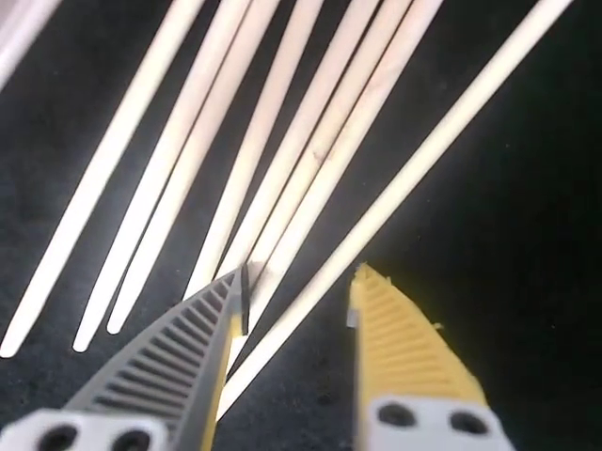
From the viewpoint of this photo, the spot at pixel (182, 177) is 0.121 m away.
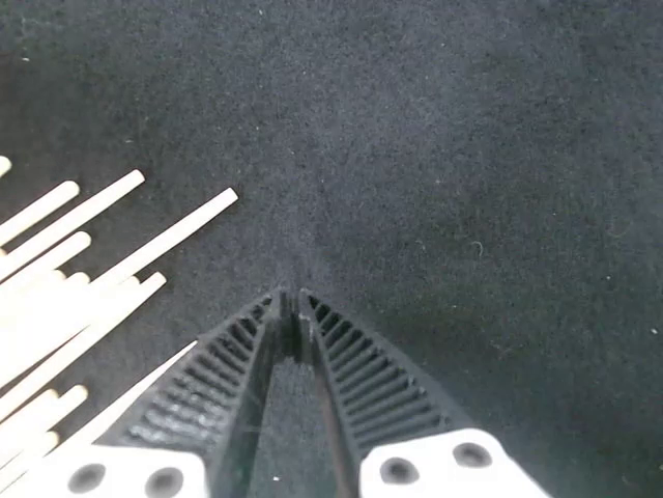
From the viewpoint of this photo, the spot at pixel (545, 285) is 0.145 m away.
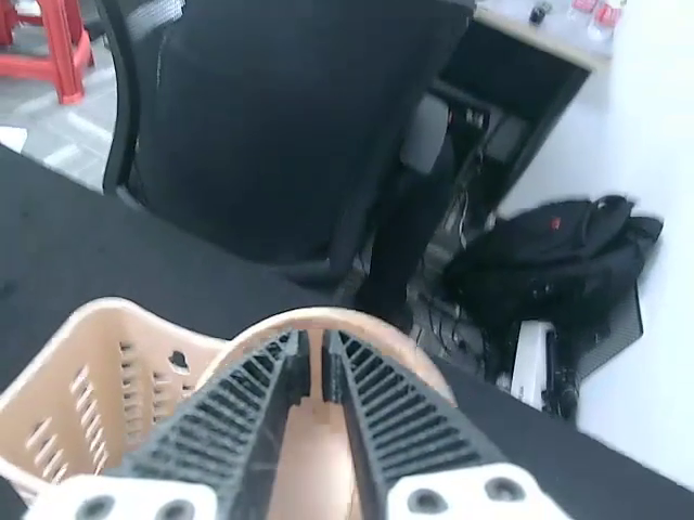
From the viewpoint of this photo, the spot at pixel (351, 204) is 0.604 m away.
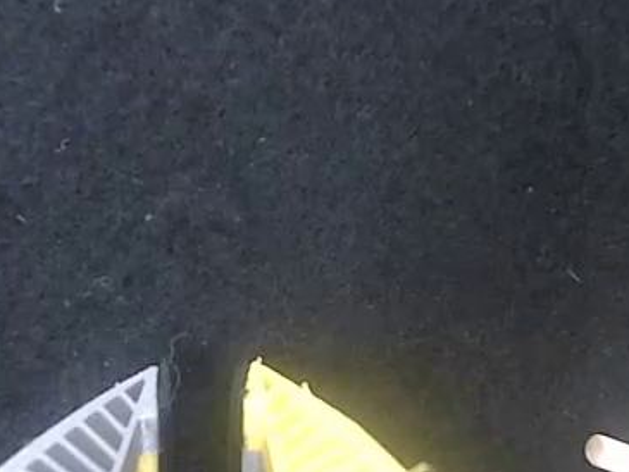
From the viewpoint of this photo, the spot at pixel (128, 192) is 0.127 m away.
